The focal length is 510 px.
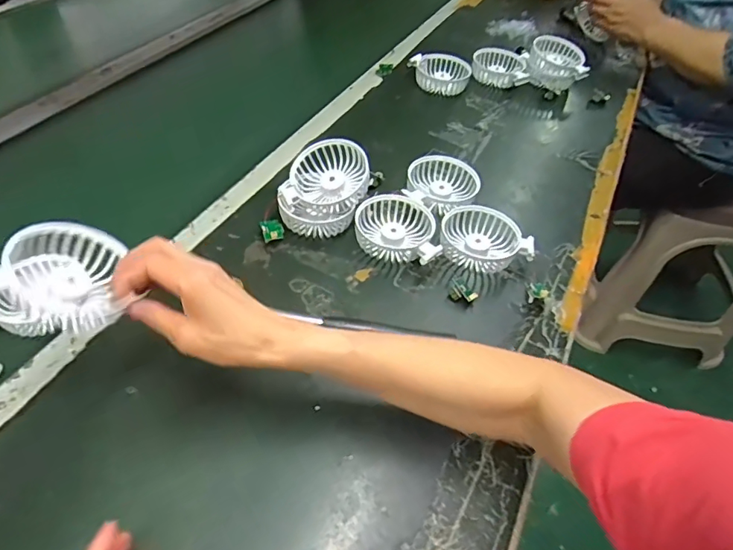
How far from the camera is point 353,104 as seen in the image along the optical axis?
2.619ft

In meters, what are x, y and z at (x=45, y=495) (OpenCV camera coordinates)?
(-0.239, 0.165, 0.379)

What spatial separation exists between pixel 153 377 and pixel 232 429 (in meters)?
0.087

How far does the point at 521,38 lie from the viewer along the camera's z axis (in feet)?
3.302

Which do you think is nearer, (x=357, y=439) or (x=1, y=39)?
(x=357, y=439)

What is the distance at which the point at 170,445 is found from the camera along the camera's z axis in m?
0.413

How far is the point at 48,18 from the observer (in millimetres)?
1095

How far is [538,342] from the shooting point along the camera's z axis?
518 millimetres

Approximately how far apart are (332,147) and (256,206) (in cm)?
11.3

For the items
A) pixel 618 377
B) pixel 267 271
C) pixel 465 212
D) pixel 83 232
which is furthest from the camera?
pixel 618 377

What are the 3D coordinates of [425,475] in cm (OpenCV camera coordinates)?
(4.9, 16.5, 41.8)

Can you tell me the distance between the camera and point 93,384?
438 millimetres

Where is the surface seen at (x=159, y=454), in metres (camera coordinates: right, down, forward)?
(-0.166, 0.144, 0.407)

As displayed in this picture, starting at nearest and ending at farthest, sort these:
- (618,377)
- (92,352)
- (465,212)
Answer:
(92,352) → (465,212) → (618,377)

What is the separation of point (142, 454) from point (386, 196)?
36.6 cm

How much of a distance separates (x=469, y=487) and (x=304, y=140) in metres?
0.503

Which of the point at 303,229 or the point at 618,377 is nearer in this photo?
the point at 303,229

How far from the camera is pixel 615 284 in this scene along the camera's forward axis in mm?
1300

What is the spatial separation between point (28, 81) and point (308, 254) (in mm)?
936

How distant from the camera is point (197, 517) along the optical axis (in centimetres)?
37.8

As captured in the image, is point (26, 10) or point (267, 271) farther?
point (26, 10)

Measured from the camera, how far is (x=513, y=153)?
2.478ft

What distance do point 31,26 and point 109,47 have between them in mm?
206
